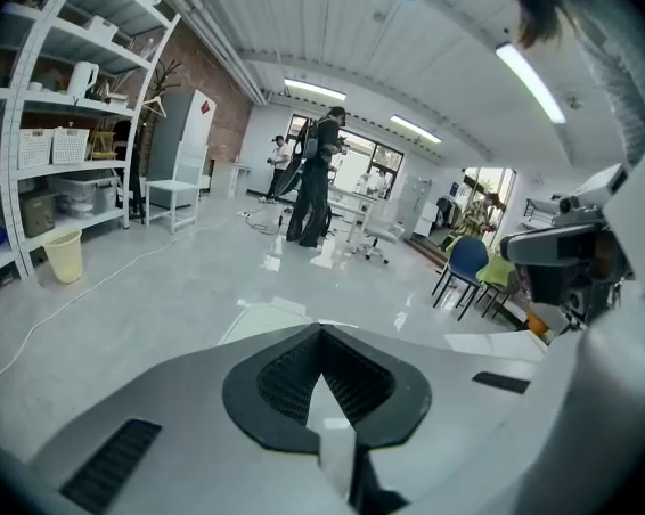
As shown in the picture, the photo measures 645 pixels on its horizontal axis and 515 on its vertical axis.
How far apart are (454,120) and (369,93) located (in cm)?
176.2

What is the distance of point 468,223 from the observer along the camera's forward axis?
6.838ft

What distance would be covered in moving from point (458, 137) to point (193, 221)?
479.9 centimetres

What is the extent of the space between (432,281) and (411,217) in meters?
3.079

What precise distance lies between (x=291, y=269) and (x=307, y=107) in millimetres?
4572

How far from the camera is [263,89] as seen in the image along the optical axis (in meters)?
3.153

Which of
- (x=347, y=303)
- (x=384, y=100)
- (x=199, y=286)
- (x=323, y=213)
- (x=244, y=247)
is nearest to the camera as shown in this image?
(x=199, y=286)

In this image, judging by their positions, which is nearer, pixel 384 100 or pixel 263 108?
pixel 384 100

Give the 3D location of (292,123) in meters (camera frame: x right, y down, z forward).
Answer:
(-0.811, -3.637, 3.847)

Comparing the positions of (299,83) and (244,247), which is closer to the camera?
(244,247)

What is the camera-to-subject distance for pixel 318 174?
1.678 metres

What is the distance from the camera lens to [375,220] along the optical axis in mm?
2508

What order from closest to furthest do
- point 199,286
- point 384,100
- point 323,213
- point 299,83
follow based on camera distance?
point 199,286 → point 323,213 → point 299,83 → point 384,100

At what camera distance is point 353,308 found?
1.268m

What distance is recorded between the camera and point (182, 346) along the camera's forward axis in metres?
0.574

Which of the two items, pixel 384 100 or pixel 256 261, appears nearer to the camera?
pixel 256 261

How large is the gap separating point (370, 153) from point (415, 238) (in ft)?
9.623

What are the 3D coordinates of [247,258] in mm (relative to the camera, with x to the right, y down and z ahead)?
(-647, 11, 1420)

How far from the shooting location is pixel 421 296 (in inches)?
70.36

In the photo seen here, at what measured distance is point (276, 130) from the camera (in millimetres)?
3881

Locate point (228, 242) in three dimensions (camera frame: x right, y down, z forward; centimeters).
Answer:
(-92.4, -14.1, 155.5)

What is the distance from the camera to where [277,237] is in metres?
2.085

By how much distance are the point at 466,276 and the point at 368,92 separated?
3.676 meters
